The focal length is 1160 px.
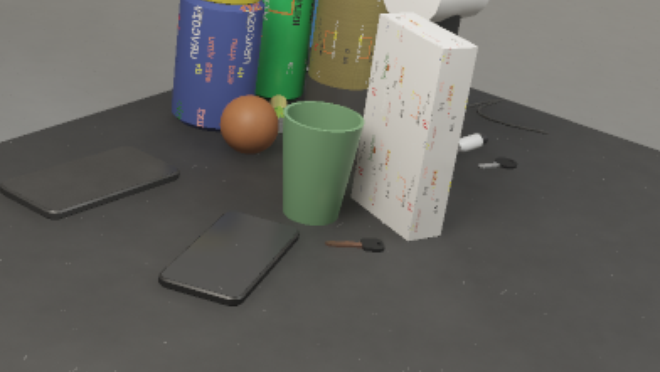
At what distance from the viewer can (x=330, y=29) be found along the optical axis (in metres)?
1.216

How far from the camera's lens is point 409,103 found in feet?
3.235

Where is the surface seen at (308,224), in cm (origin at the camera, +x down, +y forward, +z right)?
(3.4, 101.4, -1.8)

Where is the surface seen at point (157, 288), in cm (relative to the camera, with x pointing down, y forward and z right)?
(7.8, 87.8, -13.0)

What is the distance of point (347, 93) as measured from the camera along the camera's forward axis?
1.237m

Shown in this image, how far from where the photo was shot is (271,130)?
111.8 cm

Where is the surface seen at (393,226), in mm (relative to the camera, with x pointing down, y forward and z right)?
(36, 1026, 56)

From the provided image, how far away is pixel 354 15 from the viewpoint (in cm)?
120.3

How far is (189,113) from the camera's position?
1.173 m

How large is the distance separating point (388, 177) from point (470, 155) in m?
0.220

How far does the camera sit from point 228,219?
984mm

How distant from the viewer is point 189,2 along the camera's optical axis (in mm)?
1135

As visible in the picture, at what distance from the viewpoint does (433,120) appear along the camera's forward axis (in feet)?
3.171
